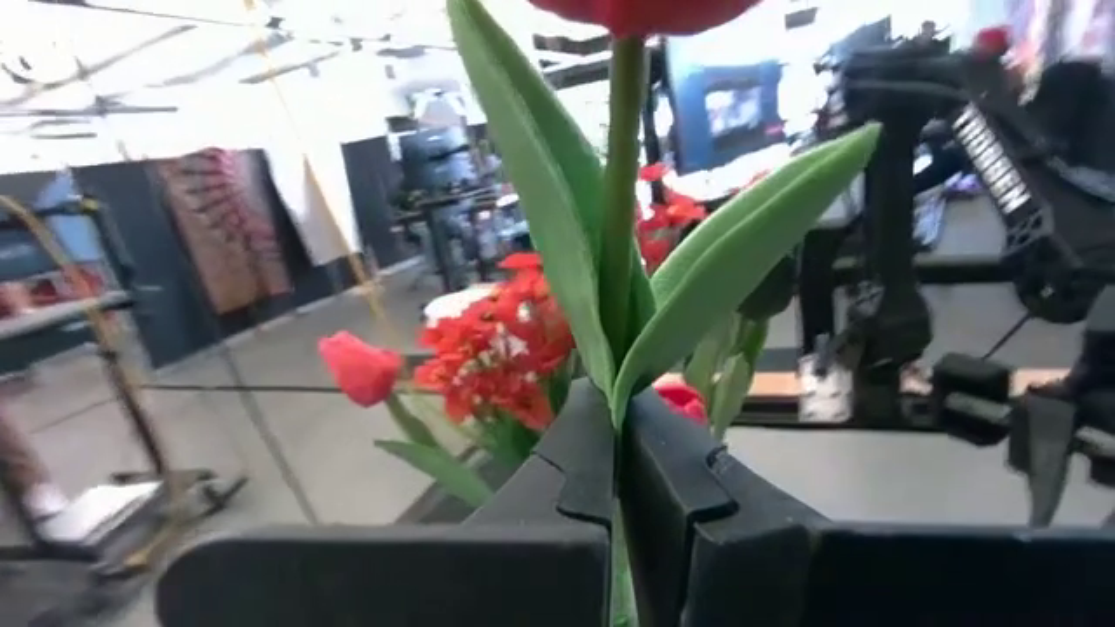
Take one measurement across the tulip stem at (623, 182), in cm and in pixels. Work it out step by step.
Physical span: about 5.2 cm
Endpoints: (614, 359), (631, 37)
Apparent span = sqrt((631 - 614)^2 + (359 - 37)^2) = 322 px
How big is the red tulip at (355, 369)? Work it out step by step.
Physical span: about 4.0 cm
Endpoints: (323, 356), (392, 385)
Apparent span = sqrt((392 - 323)^2 + (385 - 356)^2) = 75 px
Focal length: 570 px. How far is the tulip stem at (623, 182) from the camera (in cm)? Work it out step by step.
Depth = focal length * physical span / apparent span = 570 * 5.2 / 322 = 9.2 cm
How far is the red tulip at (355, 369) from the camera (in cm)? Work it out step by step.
Depth = focal length * physical span / apparent span = 570 * 4.0 / 75 = 30.4 cm
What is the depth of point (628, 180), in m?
0.09
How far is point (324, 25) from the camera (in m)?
4.74
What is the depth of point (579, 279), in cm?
9.8
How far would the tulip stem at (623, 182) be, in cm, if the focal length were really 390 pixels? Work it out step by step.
Depth = focal length * physical span / apparent span = 390 * 5.2 / 322 = 6.3 cm
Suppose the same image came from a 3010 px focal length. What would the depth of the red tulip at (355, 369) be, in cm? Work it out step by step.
Depth = focal length * physical span / apparent span = 3010 * 4.0 / 75 = 160.5 cm
